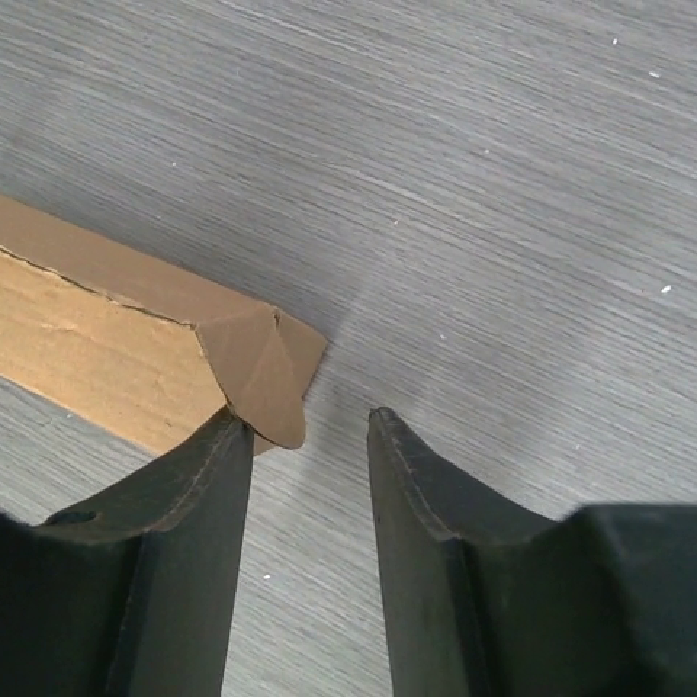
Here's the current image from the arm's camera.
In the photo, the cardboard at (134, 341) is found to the left of the gripper.
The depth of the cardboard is 0.14 m.
